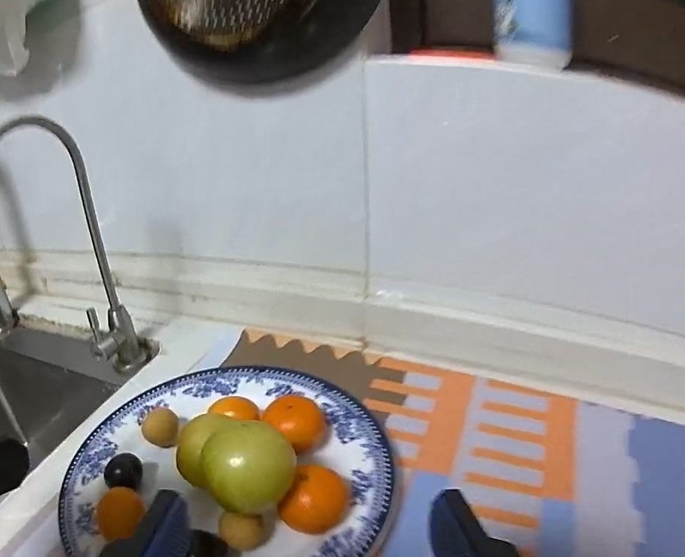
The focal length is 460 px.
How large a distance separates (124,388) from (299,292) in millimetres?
179

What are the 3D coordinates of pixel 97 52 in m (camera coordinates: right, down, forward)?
(-0.241, -0.250, 0.391)

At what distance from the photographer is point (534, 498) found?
0.246m

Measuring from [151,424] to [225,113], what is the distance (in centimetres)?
26.6

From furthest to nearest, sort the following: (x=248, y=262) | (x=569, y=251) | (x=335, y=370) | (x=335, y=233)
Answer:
(x=248, y=262), (x=335, y=233), (x=335, y=370), (x=569, y=251)

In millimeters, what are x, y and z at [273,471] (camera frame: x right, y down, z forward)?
(-33, 91, 204)

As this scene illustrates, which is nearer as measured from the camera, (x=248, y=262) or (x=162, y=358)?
(x=162, y=358)

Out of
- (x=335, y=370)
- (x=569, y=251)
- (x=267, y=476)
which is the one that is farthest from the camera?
(x=335, y=370)

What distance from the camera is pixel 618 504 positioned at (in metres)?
0.233

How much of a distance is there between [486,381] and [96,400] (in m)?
0.342

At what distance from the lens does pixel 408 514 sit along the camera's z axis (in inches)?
9.45

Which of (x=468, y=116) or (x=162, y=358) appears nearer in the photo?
(x=468, y=116)

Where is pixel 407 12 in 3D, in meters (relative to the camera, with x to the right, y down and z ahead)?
(0.060, -0.237, 0.355)

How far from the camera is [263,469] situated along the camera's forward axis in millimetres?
203

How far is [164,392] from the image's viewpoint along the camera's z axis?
0.332 meters

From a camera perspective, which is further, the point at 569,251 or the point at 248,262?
the point at 248,262

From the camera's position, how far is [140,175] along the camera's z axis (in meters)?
0.441

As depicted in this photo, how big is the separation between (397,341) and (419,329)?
24 mm

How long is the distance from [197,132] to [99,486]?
31.0 cm

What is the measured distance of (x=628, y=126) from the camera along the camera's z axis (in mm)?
274

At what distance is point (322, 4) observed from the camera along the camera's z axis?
28.3 cm

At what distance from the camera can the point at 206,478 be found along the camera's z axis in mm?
206

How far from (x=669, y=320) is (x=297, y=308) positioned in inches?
13.03
